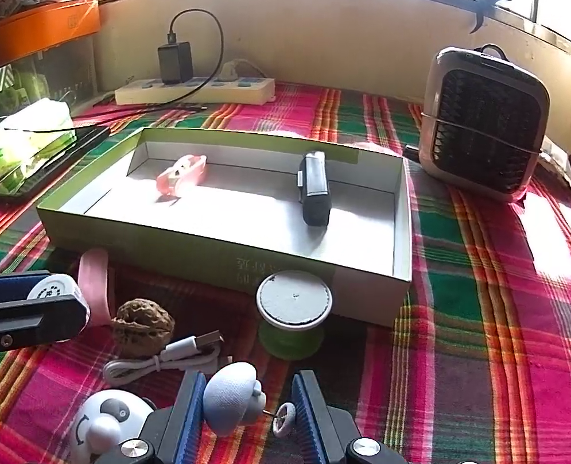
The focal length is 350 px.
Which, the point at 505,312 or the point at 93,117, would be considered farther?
the point at 93,117

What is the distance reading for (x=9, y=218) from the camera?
263mm

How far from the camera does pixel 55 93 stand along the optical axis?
19.87 inches

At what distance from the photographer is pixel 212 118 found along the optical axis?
42.4 centimetres

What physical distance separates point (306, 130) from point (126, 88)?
333 millimetres

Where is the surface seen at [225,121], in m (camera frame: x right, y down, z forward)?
(-0.070, -0.138, 0.419)

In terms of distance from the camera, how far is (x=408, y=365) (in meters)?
0.165

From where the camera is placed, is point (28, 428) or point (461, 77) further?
point (461, 77)

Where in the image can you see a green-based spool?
[293,314]

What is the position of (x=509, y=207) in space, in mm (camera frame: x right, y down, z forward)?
(227, -34, 308)

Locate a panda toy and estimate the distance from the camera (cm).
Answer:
(105,424), 10.8 cm

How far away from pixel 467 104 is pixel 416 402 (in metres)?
0.250

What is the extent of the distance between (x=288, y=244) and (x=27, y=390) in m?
0.182

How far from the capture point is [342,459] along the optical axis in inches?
2.71

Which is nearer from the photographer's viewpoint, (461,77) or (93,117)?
(461,77)

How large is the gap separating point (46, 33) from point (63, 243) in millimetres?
448

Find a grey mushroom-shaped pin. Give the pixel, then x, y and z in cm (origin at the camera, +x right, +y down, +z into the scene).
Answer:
(234, 405), at (-1.5, 5.1, 9.6)

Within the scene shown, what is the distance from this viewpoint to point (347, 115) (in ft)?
1.535

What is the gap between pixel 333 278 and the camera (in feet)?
0.565

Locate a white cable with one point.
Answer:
(168,358)

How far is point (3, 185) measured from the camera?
30.7 centimetres

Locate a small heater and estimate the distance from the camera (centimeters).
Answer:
(484, 131), 27.2 centimeters
